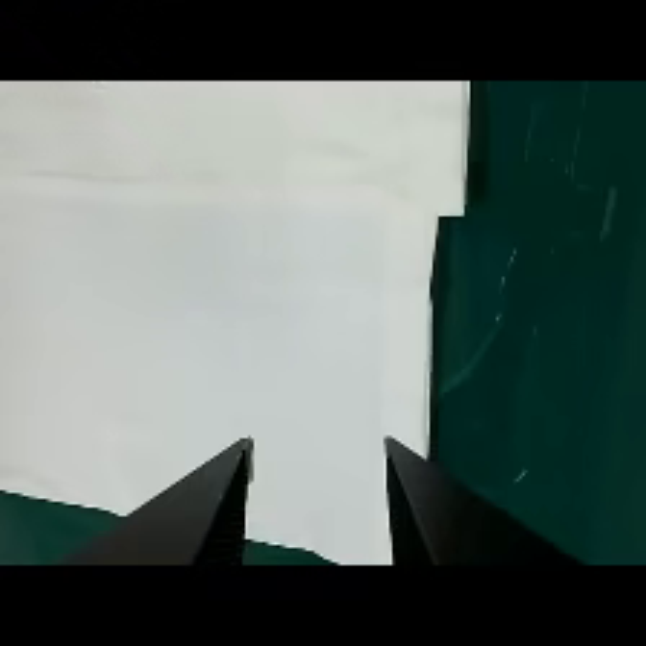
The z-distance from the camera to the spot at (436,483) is 14.1 cm.
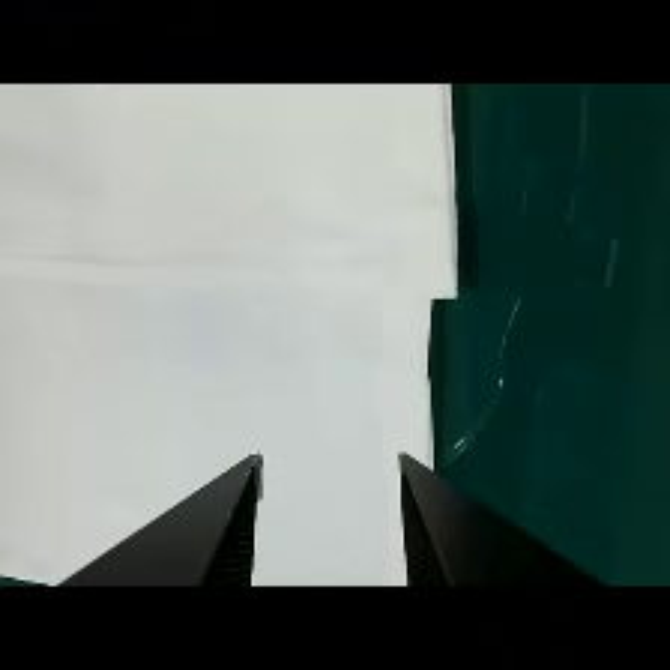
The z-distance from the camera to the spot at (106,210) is 31.6 cm.
